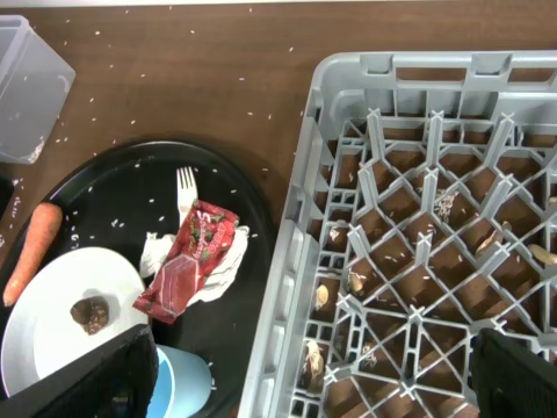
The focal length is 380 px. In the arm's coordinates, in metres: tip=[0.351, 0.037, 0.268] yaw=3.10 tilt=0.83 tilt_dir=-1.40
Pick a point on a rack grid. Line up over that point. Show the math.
Rack grid: pixel (544, 251)
Where the gripper would land: (375, 354)
Offset right in the image ≈ 0.150 m
Offset up in the image ≈ 0.083 m
Image right, in the arm's axes = (cos(yaw), sin(yaw)) = (cos(3.10), sin(3.10)) = (-0.999, 0.042)
Image up, in the arm's axes = (-sin(yaw), cos(yaw)) = (-0.042, -0.999)
Move = offset right × image right + offset up × image up = 0.150 × (-0.999, 0.042) + 0.083 × (-0.042, -0.999) = (-0.153, -0.077) m
Goal = tip + move = (0.351, 0.037) + (-0.153, -0.077) = (0.198, -0.040) m
Distance to move = √((-0.153)² + (-0.077)²) = 0.171 m
Lined up before moving (within 0.02 m)? 0.171 ≥ 0.02, so no
